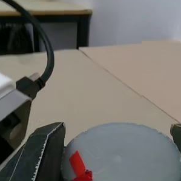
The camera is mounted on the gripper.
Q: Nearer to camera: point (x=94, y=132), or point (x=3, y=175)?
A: point (x=3, y=175)
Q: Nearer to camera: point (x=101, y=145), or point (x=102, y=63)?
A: point (x=101, y=145)
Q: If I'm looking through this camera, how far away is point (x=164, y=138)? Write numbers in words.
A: nine centimetres
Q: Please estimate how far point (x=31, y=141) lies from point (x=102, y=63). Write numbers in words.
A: fifty-six centimetres
